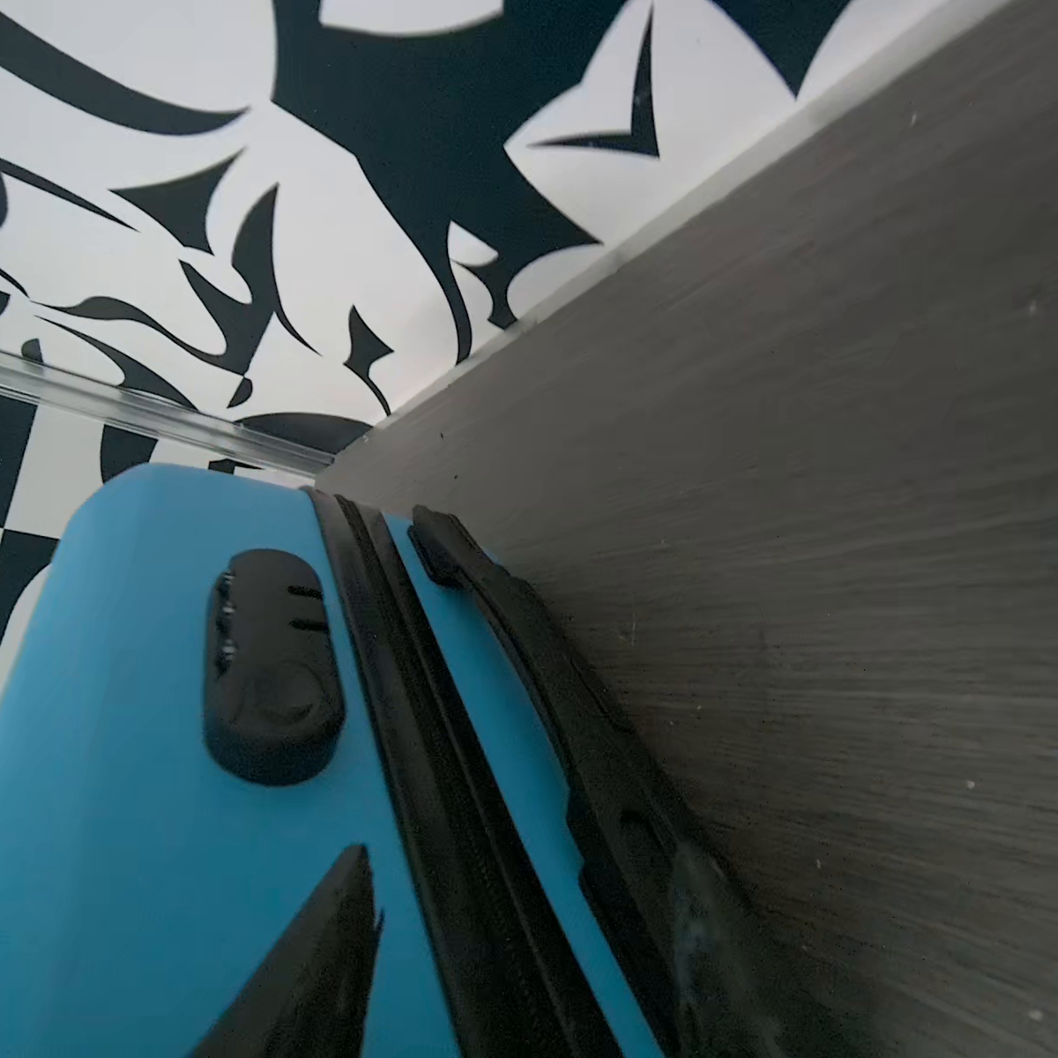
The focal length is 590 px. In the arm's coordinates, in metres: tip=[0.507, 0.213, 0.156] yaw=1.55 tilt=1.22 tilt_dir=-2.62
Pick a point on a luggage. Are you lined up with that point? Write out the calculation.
Luggage: at (323, 824)
Spot straight below the gripper: (906, 858)
Gap right in the image ≈ -0.060 m
Gap up in the image ≈ 0.008 m
Image right, in the arm's axes = (cos(yaw), sin(yaw)) = (cos(1.55), sin(1.55)) = (0.021, 1.000)
Image up, in the arm's axes = (-sin(yaw), cos(yaw)) = (-1.000, 0.021)
Move = gap right × image right + gap up × image up = -0.060 × (0.021, 1.000) + 0.008 × (-1.000, 0.021) = (-0.009, -0.060) m
Goal = tip + move = (0.507, 0.213) + (-0.009, -0.060) = (0.498, 0.153) m
Length of the move = √((-0.009)² + (-0.060)²) = 0.061 m
Lined up (within 0.02 m)? 0.061 ≥ 0.02, so no
